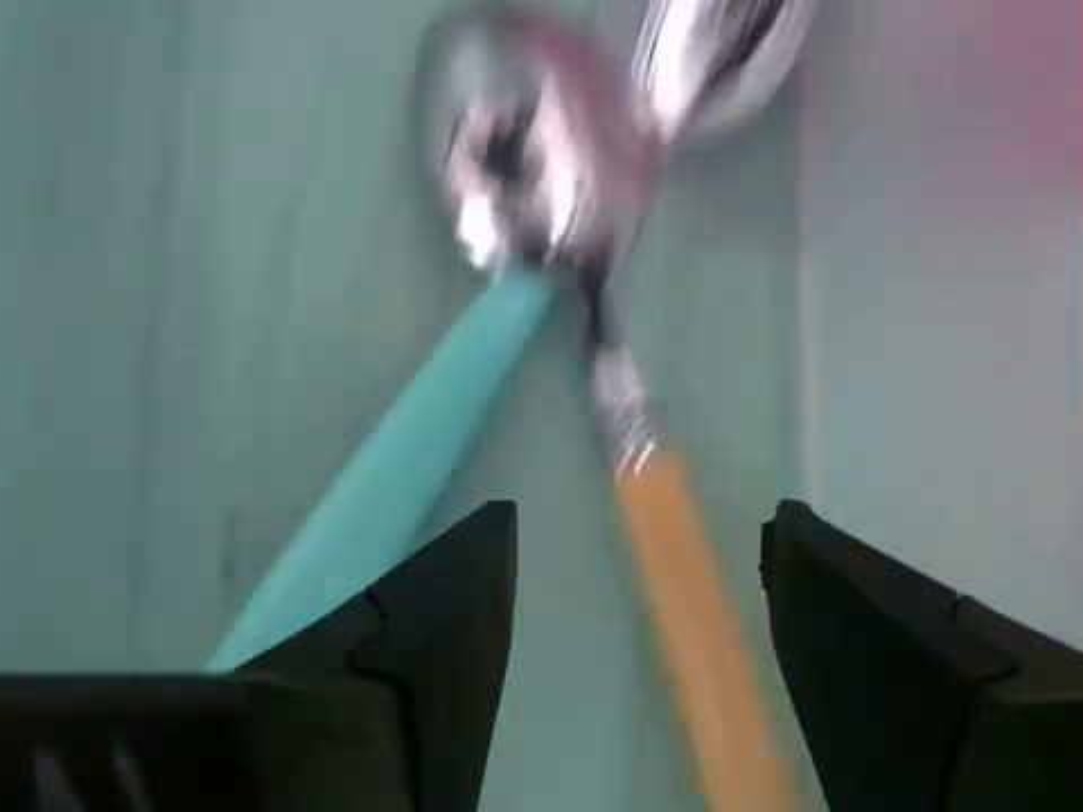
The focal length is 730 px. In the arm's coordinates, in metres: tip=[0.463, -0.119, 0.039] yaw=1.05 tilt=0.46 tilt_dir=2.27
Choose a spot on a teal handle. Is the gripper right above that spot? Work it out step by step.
Teal handle: pixel (357, 537)
Spot straight below the gripper: (592, 517)
Error right in the picture ≈ -0.044 m
Error up in the picture ≈ -0.002 m
Picture right, in the arm's axes = (cos(yaw), sin(yaw)) = (cos(1.05), sin(1.05)) = (0.498, 0.867)
Picture up, in the arm's axes = (-sin(yaw), cos(yaw)) = (-0.867, 0.498)
Move = error right × picture right + error up × picture up = -0.044 × (0.498, 0.867) + (-0.002) × (-0.867, 0.498) = (-0.020, -0.039) m
Goal = tip + move = (0.463, -0.119) + (-0.020, -0.039) = (0.443, -0.158) m
Length of the move = √((-0.020)² + (-0.039)²) = 0.044 m
Lined up (within 0.02 m)? 0.044 ≥ 0.02, so no
